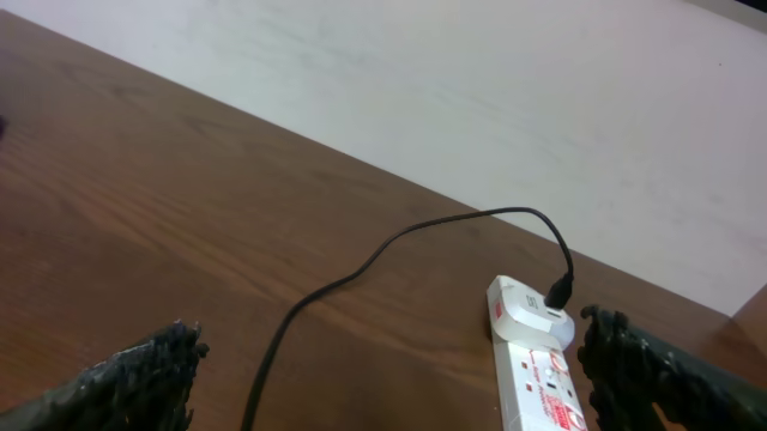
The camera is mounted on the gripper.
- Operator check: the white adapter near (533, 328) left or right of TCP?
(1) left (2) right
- (2)
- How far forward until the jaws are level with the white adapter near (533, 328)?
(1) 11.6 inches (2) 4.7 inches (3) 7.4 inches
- (3)
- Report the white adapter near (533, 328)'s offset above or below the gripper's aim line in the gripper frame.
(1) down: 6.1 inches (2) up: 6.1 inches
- (1)
